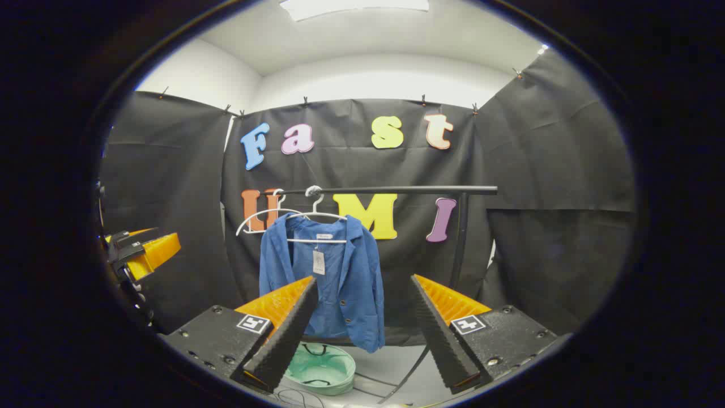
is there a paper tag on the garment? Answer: Yes, a white tag is hanging on the front of it.
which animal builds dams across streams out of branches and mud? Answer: Beavers build dams out of branches and mud.
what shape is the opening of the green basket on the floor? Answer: Round, roughly oval from this angle
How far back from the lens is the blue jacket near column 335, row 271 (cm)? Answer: About 56 centimetres.
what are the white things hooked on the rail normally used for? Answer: They're hangers, used for hanging up clothes.
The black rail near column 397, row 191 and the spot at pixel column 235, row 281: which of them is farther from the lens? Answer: The spot at pixel column 235, row 281.
